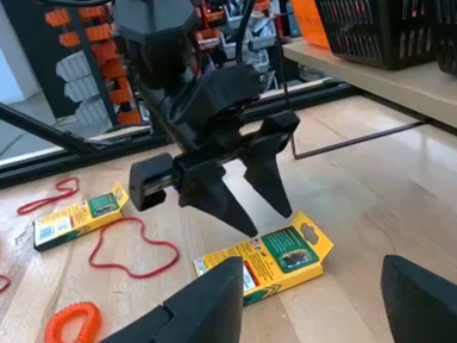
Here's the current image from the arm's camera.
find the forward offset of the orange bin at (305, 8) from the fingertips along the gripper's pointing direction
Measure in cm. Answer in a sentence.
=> Depth-wise, along the approach, the orange bin at (305, 8) lies in front of the fingers by 33.8 centimetres.
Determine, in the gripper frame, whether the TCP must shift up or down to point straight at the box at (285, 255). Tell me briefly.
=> Move down.
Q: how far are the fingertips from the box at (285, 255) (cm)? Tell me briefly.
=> Distance from the fingertips to the box at (285, 255): 22.4 centimetres.
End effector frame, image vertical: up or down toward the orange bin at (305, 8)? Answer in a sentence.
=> In this camera frame, the fingers aim at the orange bin at (305, 8) once they move up.
